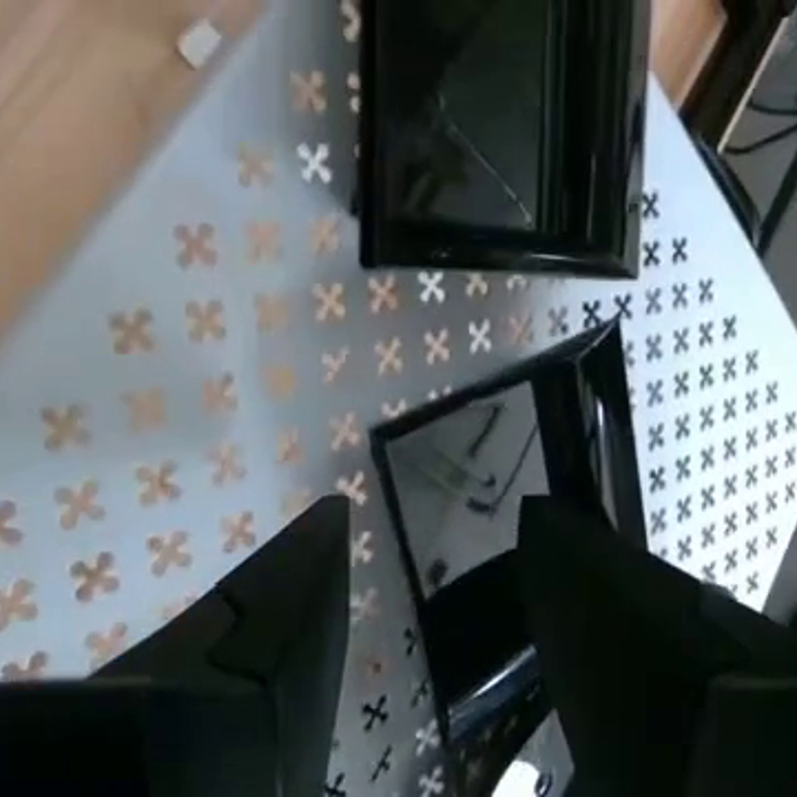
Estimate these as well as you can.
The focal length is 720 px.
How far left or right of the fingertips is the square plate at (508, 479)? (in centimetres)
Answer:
right: 1.6cm
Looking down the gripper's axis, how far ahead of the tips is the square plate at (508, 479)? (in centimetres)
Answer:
approximately 3.4cm
